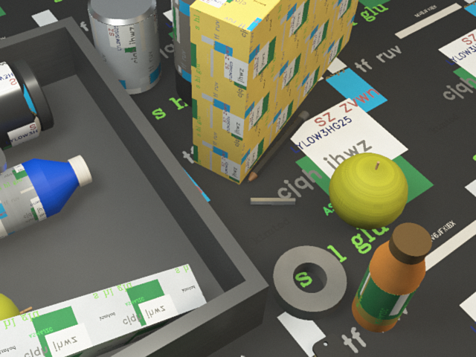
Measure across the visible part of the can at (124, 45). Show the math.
True size ≈ 7.1 cm
Opposite edges: (95, 48), (158, 43)
Size in pixels = sqrt((158 - 95)^2 + (48 - 43)^2) = 63 px
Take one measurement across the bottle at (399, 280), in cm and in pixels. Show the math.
True size ≈ 4.1 cm
Opposite edges: (369, 265), (416, 289)
Size in pixels = sqrt((416 - 369)^2 + (289 - 265)^2) = 53 px
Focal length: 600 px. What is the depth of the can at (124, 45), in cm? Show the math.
Depth = focal length * true size / size in pixels = 600 * 7.1 / 63 = 67.6 cm
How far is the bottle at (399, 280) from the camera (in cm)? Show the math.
Depth = focal length * true size / size in pixels = 600 * 4.1 / 53 = 46.4 cm
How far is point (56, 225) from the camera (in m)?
0.596
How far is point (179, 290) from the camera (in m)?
0.501
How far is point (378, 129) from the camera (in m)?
0.699
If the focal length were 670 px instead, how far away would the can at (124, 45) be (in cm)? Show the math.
Depth = focal length * true size / size in pixels = 670 * 7.1 / 63 = 75.5 cm
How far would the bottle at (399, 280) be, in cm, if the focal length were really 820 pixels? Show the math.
Depth = focal length * true size / size in pixels = 820 * 4.1 / 53 = 63.4 cm
